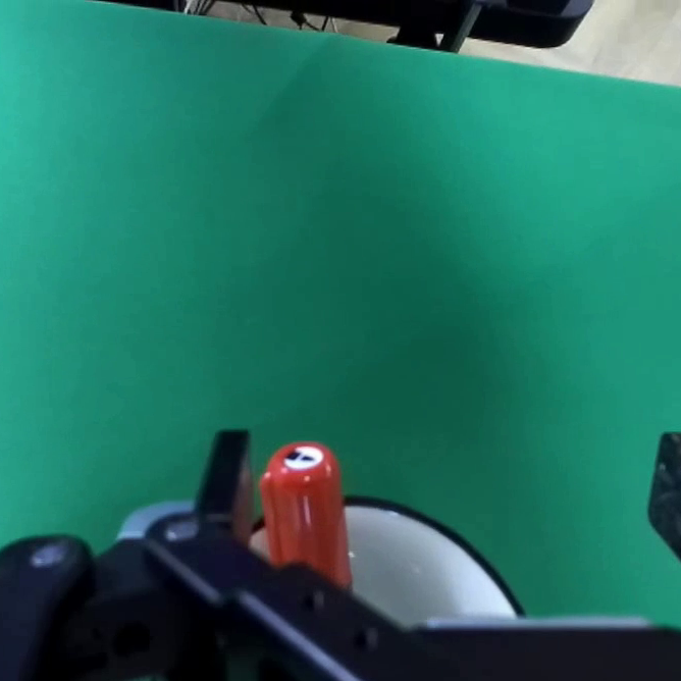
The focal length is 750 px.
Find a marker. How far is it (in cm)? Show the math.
Location: (301, 495)
Opposite edges: (265, 521), (343, 512)
Apparent size = √((343 − 265)² + (521 − 512)²) = 79 px
Physical size ≈ 1.8 cm
Distance = focal length × physical size / apparent size = 750 × 1.8 / 79 = 17.1 cm
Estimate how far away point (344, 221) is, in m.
0.324
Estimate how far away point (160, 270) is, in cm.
29.4
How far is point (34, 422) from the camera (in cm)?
25.9
